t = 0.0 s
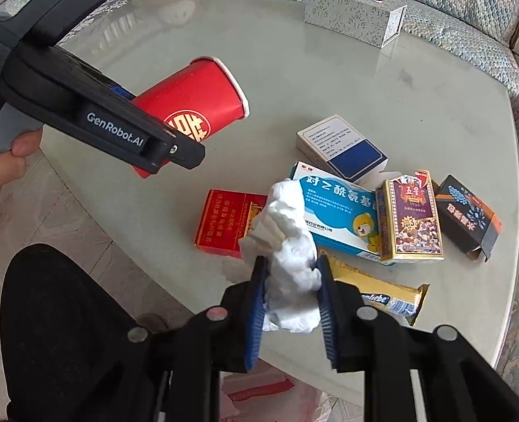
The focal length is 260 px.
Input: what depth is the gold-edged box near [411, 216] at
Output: 19.5 cm
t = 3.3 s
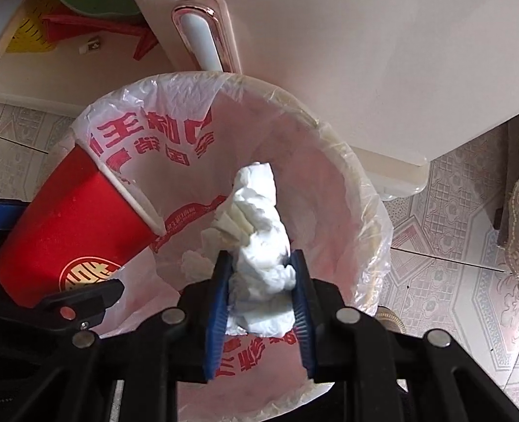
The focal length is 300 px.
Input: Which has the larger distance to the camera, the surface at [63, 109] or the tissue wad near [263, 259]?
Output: the surface at [63, 109]
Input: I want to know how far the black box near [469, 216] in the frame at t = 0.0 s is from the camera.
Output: 20.5 cm
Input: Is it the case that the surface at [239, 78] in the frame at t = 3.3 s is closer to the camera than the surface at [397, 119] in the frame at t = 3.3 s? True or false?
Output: true
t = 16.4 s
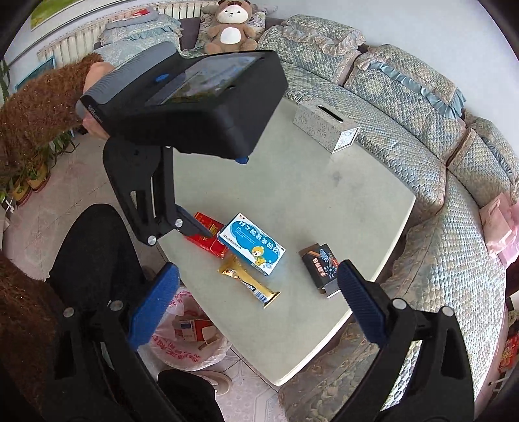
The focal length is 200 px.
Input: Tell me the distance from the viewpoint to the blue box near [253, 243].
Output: 34.6 cm
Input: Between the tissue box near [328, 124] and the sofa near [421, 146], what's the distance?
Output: 90.6 cm
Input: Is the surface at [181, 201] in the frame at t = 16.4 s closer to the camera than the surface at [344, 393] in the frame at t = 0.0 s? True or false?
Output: false
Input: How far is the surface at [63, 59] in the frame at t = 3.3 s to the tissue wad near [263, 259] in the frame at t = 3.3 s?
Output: 47.8 cm
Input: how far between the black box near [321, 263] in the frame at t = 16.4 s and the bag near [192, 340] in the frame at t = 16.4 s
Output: 54.8 cm
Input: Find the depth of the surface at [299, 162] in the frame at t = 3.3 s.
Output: 22.2 cm
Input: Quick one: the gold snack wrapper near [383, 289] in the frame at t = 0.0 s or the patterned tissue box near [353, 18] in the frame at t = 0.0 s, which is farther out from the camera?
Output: the patterned tissue box
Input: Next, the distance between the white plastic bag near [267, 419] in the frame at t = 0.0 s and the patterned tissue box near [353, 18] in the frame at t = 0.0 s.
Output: 83.5 cm
